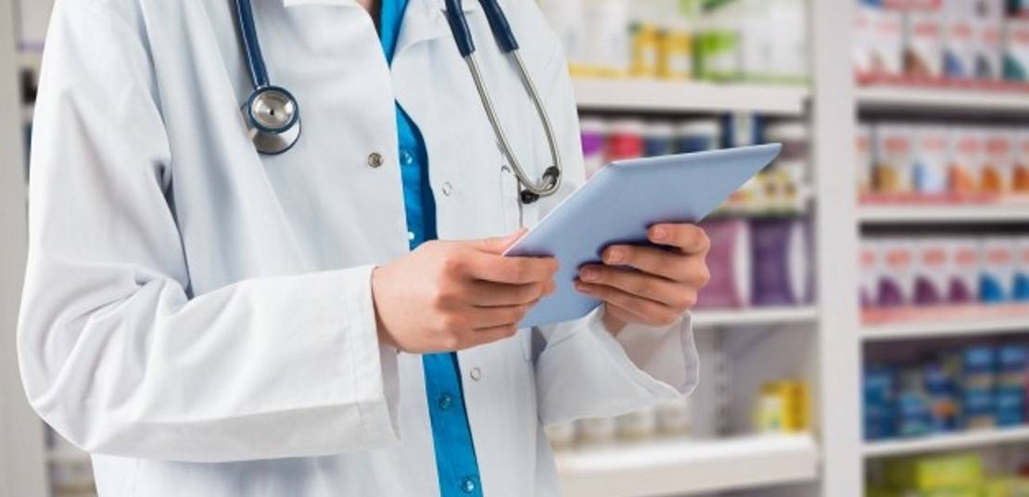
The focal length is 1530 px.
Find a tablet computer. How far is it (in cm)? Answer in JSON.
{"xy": [629, 214], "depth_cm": 102.0}
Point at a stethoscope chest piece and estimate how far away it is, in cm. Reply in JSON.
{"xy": [273, 120], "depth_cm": 106.4}
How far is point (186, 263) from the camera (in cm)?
107.5
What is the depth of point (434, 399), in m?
1.157
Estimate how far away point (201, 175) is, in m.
1.070
